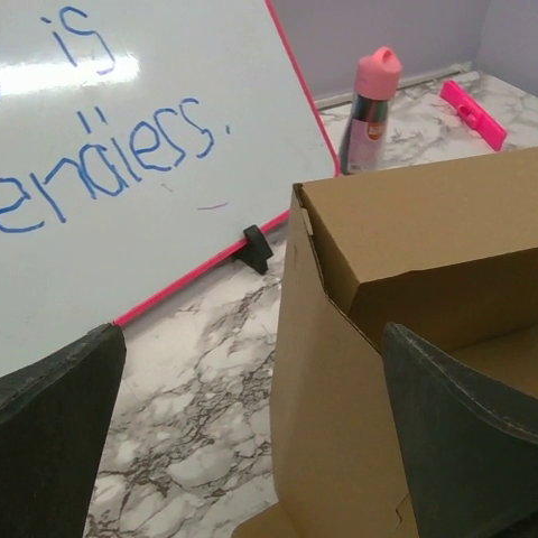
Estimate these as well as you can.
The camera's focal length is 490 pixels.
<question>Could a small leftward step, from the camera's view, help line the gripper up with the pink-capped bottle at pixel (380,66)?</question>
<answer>no</answer>
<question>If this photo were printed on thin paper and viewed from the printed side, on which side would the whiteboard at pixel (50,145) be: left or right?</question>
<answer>left</answer>
